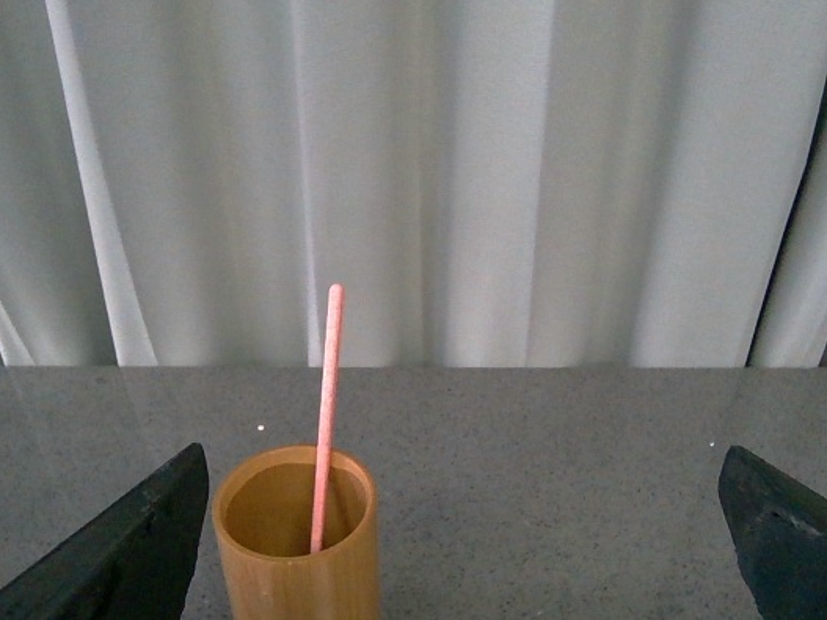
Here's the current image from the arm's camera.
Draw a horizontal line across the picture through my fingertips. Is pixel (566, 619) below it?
Yes.
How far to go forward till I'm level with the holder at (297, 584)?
Ignoring sideways offset, the holder at (297, 584) is ahead of the fingertips along the approach axis by 0.108 m.
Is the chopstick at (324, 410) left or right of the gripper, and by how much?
In the left-right direction, the chopstick at (324, 410) is displaced from the claw by 0.047 m to the left.
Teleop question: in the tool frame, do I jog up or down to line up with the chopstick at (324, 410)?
To aim directly at the chopstick at (324, 410), the end effector must shift, in its own frame, down.
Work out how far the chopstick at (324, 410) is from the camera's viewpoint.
The distance between the lens and the chopstick at (324, 410) is 0.321 m.
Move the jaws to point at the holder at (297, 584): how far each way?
To center the holder at (297, 584) on the tool axis, the gripper moves 0.054 m to the left and 0.173 m down.
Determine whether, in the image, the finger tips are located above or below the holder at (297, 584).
In the image, the finger tips are above the holder at (297, 584).
